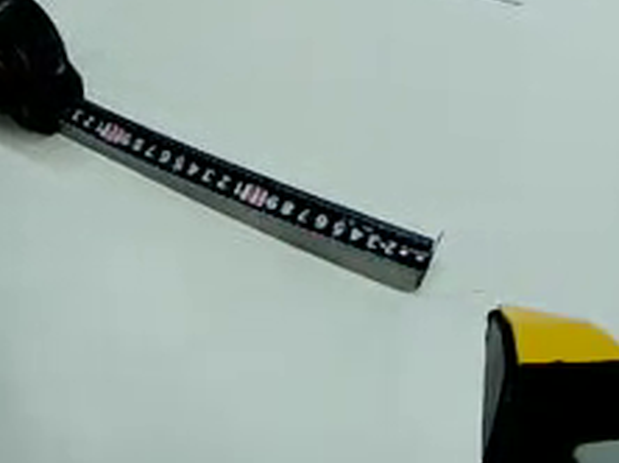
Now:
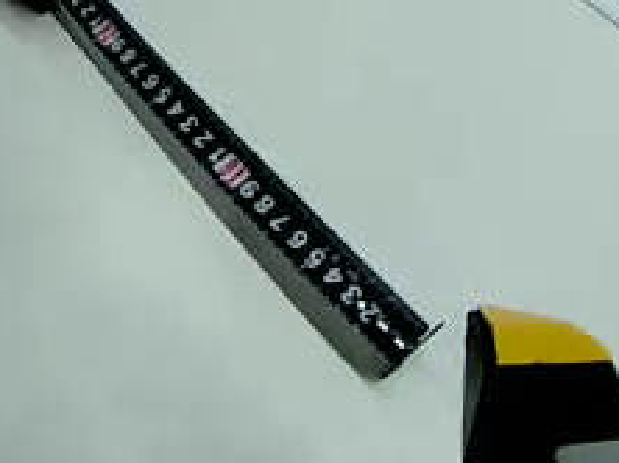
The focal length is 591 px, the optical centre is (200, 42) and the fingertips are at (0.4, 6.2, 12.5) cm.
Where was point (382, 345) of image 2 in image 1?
[411, 264]
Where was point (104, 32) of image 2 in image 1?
[110, 132]
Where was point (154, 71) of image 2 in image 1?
[163, 147]
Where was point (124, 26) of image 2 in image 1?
[124, 122]
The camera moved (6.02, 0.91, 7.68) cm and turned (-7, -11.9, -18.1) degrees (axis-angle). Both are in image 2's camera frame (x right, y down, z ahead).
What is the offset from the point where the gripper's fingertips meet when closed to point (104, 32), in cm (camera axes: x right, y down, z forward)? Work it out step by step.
In image 1: (110, 132)
Lens distortion: small
With the camera's turn undone = (110, 132) rotated by (7, 11.9, 18.1) degrees = (220, 47)
Disparity in x = 220 − 104 = 116 px
Pixels from centre = 220 − 200 = 20 px
Depth = (focal length × move right − pixels from centre × move ahead) ÷ disparity = (591 × 6.02 − 20 × 7.68) ÷ 116 = (3557.82 − 153.6) ÷ 116 = 3404.22 ÷ 116 = 29.3 cm
Right of the camera = (x − centre x) × depth ÷ focal length = (104 − 200) × 29.3 ÷ 591 = -4.8 cm
Down from the camera = (y − centre y) × depth ÷ focal length = (32 − 42) × 29.3 ÷ 591 = -0.5 cm
From the fingertips = (right, down, depth) − fingertips = (-4.8, -0.5, 29.3) − (0.4, 6.2, 12.5) = (-5.2, -6.7, 16.8) cm
Between the fingers? no
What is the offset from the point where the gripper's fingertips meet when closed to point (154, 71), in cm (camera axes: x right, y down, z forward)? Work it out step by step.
In image 1: (163, 147)
Lens distortion: small
With the camera's turn undone = (163, 147) rotated by (7, 11.9, 18.1) degrees = (265, 78)
Disparity in x = 265 − 154 = 111 px
Pixels from centre = 265 − 200 = 65 px
Depth = (focal length × move right − pixels from centre × move ahead) ÷ disparity = (591 × 6.02 − 65 × 7.68) ÷ 111 = (3557.82 − 499.2) ÷ 111 = 3058.62 ÷ 111 = 27.6 cm
Right of the camera = (x − centre x) × depth ÷ focal length = (154 − 200) × 27.6 ÷ 591 = -2.1 cm
Down from the camera = (y − centre y) × depth ÷ focal length = (71 − 42) × 27.6 ÷ 591 = 1.4 cm
From the fingertips = (right, down, depth) − fingertips = (-2.1, 1.4, 27.6) − (0.4, 6.2, 12.5) = (-2.5, -4.8, 15.1) cm
Between the fingers? no
